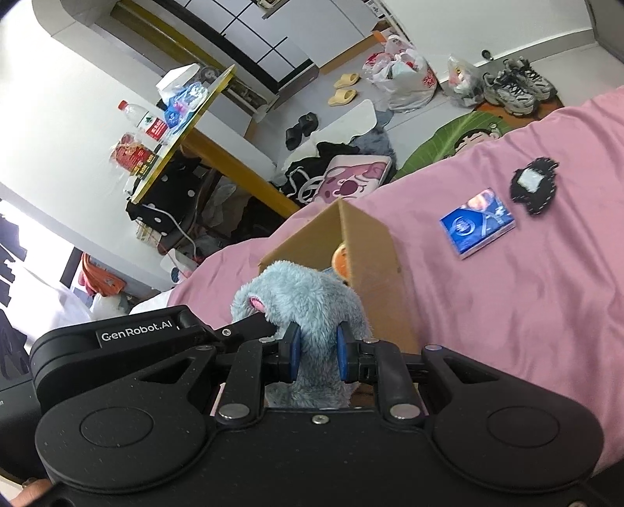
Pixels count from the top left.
The camera depth at the blue tissue pack at 478,222 is 266 mm.
In camera coordinates, the bedspread at 507,312 has a depth of 225 mm.
From the plush at 308,300 to the point at 340,105 it is 1797 mm.
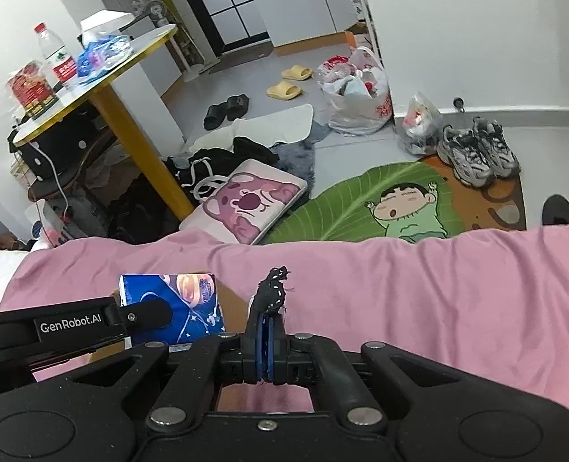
The camera depth at the pink bear cushion at 249,199 is 1092 mm.
In camera coordinates, the yellow-legged table at 132,139 has a depth of 907 mm.
From the pink bear cushion at 249,199 to the pink sheet at 437,293 it is 843 mm.
